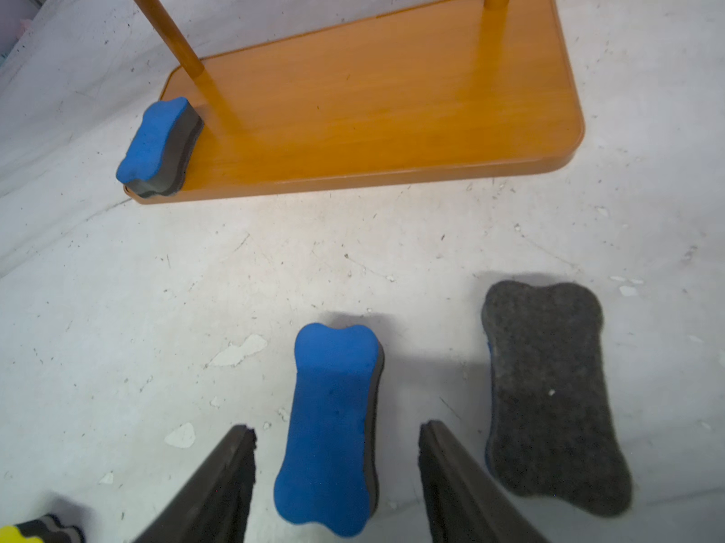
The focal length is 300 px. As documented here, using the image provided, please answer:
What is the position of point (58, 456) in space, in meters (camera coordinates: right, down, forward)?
(-0.177, 0.100, 0.162)

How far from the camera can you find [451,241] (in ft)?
0.539

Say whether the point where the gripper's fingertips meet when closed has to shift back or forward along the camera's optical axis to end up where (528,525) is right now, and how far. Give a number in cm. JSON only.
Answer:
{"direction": "back", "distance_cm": 3.1}

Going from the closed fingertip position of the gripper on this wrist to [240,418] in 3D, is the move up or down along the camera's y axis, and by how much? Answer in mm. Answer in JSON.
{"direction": "down", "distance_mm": 20}

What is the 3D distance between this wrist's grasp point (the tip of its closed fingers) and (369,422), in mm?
36

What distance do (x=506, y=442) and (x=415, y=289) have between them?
7.0cm

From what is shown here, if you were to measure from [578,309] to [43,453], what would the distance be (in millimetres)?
286

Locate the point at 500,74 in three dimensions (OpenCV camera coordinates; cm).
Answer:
(7.9, -10.7, 18.4)

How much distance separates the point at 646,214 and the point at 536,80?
0.086 m

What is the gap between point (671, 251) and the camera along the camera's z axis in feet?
0.472

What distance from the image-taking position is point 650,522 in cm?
11.5

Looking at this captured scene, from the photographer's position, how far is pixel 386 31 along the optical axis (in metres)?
0.220

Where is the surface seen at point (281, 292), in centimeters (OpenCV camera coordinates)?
(-4.7, 1.1, 17.2)

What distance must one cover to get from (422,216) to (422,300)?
4.5cm

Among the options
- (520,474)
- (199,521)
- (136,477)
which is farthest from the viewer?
(136,477)

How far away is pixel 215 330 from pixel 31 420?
134mm

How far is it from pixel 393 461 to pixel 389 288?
0.073 m

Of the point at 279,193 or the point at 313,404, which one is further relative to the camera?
the point at 279,193

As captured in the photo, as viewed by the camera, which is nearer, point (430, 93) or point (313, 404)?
point (313, 404)

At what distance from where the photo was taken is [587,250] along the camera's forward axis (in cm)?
15.0

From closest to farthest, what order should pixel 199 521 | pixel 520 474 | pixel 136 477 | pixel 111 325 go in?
1. pixel 199 521
2. pixel 520 474
3. pixel 136 477
4. pixel 111 325

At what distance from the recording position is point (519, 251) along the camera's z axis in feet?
0.511

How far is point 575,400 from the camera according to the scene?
113mm

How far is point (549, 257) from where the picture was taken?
0.152m

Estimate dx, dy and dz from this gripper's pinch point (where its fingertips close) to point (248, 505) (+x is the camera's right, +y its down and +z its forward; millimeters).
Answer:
(-24, 12, -12)

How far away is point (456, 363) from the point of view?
14.3 centimetres

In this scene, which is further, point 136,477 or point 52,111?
point 52,111
